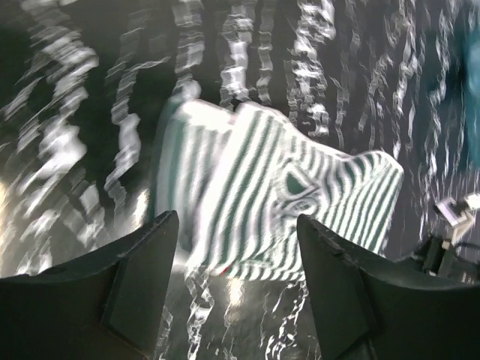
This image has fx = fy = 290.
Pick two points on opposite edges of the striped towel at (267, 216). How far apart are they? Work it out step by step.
Actual size ≈ 19.1 cm
Edges: (251, 279), (292, 125)
Size in the image = √((292 - 251)² + (279 - 125)²) = 159 px
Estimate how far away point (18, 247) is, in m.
0.231
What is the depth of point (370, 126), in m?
0.448
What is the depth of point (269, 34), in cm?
34.2
